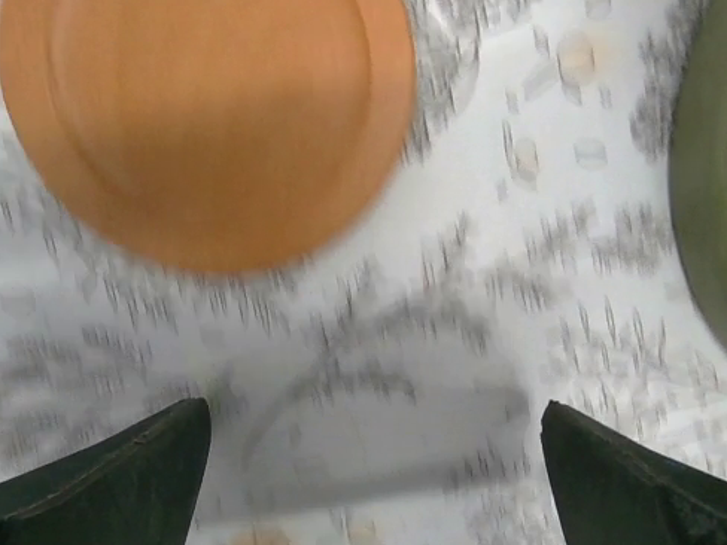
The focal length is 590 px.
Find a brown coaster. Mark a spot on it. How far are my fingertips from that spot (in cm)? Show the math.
Where the fingertips would meet: at (376, 415), depth ~ 14.9 cm
Brown coaster: at (219, 124), depth ~ 13.2 cm
Ahead = object depth - fingertip depth = 13.2 - 14.9 = -1.7 cm
Right of the fingertips ~ -3.5 cm
Down from the fingertips ~ -6.8 cm
Distance = sqrt(ahead**2 + right**2 + down**2) = sqrt((-1.7)**2 + (-3.5)**2 + (-6.8)**2) = 7.8 cm
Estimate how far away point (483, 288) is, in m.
0.15
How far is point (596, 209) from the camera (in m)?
0.15
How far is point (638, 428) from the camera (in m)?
0.17
